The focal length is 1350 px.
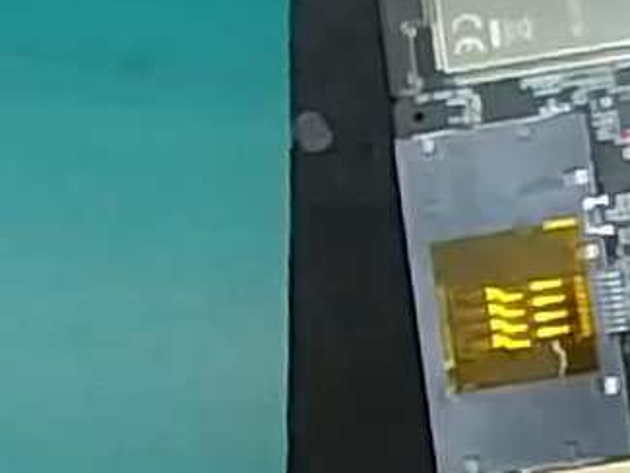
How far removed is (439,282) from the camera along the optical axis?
0.729 feet

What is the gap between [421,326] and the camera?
0.222 metres

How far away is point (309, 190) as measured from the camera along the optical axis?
0.239 m

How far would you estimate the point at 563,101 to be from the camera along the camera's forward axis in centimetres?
22.4

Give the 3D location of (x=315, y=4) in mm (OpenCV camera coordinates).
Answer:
(0, -41, 241)

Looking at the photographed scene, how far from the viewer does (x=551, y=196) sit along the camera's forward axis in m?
0.219

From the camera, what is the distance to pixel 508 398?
0.218m

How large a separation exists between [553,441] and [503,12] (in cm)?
7.2

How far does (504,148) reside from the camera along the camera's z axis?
8.73 inches

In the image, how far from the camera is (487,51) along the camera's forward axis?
0.226 m

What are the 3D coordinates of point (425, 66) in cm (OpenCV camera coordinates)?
(1.9, -2.9, 23.0)

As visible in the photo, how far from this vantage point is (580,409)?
214mm

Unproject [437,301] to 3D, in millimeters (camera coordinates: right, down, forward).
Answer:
(20, 11, 222)
